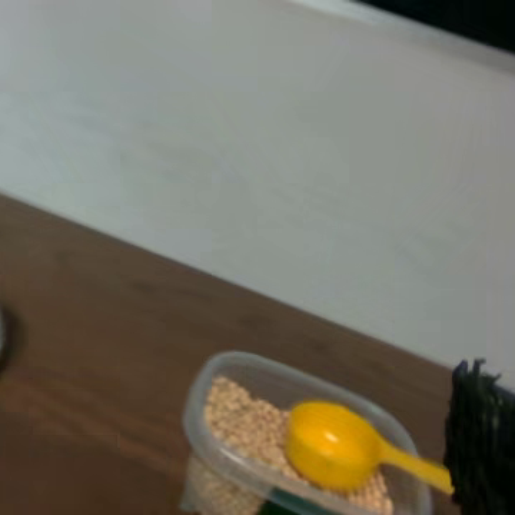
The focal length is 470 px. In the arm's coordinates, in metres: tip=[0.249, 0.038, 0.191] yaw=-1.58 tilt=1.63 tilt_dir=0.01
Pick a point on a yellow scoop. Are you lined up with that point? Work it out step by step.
Yellow scoop: at (336, 449)
Spot straight below the gripper: below the image
Gap right in the image ≈ 0.127 m
Gap up in the image ≈ 0.159 m
Image right, in the arm's axes = (cos(yaw), sin(yaw)) = (cos(-1.58), sin(-1.58)) = (-0.009, -1.000)
Image up, in the arm's axes = (-sin(yaw), cos(yaw)) = (1.000, -0.009)
Move = gap right × image right + gap up × image up = 0.127 × (-0.009, -1.000) + 0.159 × (1.000, -0.009) = (0.158, -0.128) m
Goal = tip + move = (0.249, 0.038) + (0.158, -0.128) = (0.407, -0.090) m
Distance to move = √(0.158² + (-0.128)²) = 0.203 m
Lined up (within 0.02 m)? 0.203 ≥ 0.02, so no
